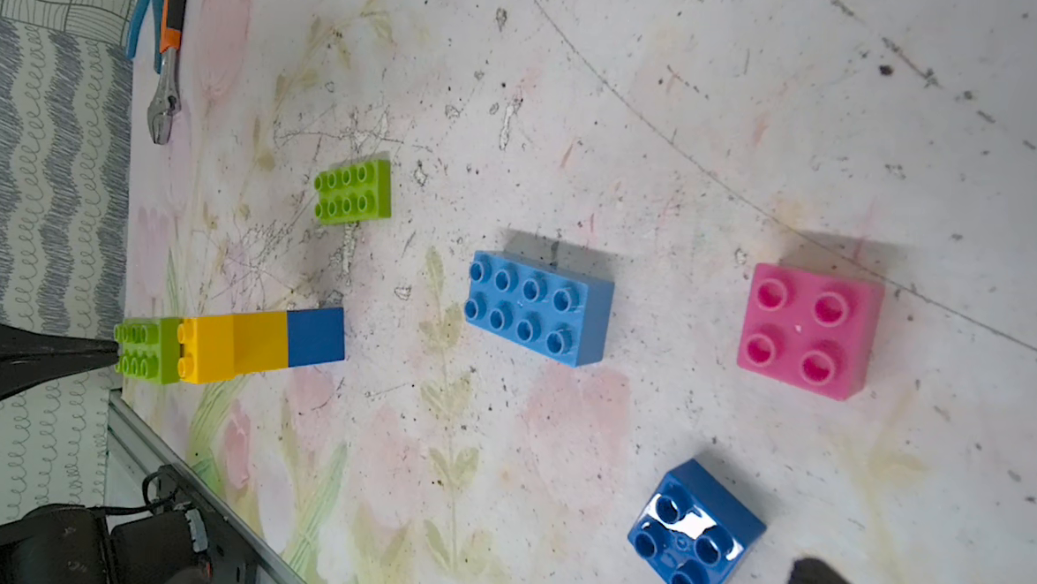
What depth would a depth sensor at the camera report for the pink square located at (808, 331)? Answer in a sentence.
The range from the camera to the pink square located at (808, 331) is 17.5 cm.

The light blue oblong brick located at (536, 307) — how wide is it in reality? Answer in a sentence.
Width-wise, the light blue oblong brick located at (536, 307) comes in at 3.2 cm.

Find the distance between the dark blue square located at (694, 532) and the camera. Answer in a sentence.
The dark blue square located at (694, 532) lies at roughly 19.9 cm from the camera.

the depth at the light blue oblong brick located at (536, 307)? Answer in a sentence.
The camera sees the light blue oblong brick located at (536, 307) at a depth of 24.6 cm.

